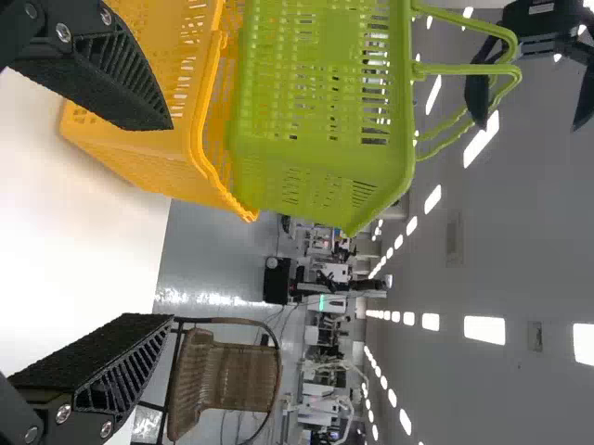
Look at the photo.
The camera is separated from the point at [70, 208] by forty-six centimetres.
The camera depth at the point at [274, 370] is one hundred eighty-eight centimetres.
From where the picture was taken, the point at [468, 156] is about five hundred eighteen centimetres away.
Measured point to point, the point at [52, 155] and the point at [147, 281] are twenty-nine centimetres apart.
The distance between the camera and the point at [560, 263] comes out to two hundred ninety-two centimetres.
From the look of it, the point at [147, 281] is sixty-four centimetres from the camera.
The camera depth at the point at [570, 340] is two hundred seventy-three centimetres.
